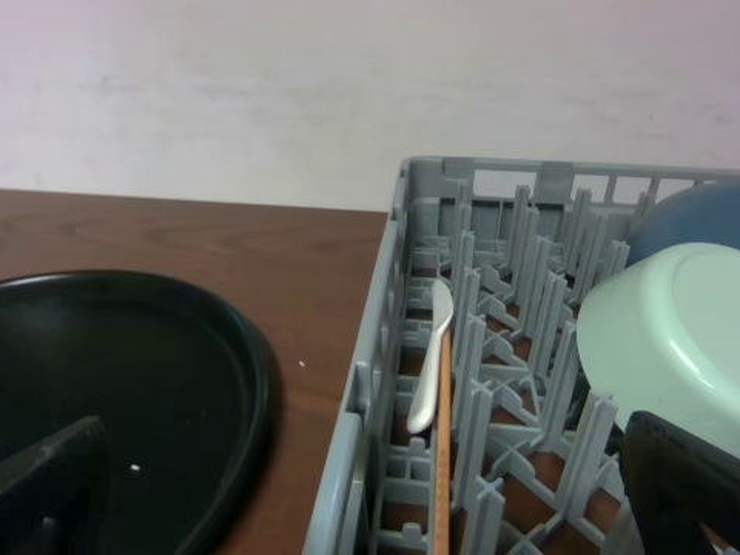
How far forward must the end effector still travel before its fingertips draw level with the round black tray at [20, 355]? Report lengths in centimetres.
24.3 cm

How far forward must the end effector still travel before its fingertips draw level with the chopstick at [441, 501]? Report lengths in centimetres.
11.1 cm

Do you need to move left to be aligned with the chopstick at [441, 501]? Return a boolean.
false

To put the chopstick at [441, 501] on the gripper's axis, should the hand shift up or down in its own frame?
down

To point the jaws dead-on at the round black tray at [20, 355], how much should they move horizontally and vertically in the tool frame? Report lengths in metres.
left 0.264 m and down 0.140 m

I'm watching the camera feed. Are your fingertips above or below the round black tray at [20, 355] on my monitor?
below

